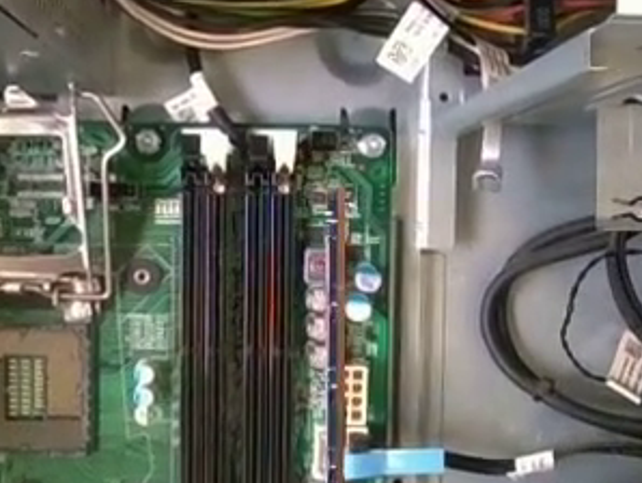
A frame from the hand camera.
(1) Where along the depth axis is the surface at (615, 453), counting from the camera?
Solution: 274 millimeters
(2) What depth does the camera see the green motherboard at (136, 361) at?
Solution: 274 millimeters
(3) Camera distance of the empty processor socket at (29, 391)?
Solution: 271 millimeters
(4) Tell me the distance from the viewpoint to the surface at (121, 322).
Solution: 273 millimeters
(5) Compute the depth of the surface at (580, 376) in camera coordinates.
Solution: 295 millimeters
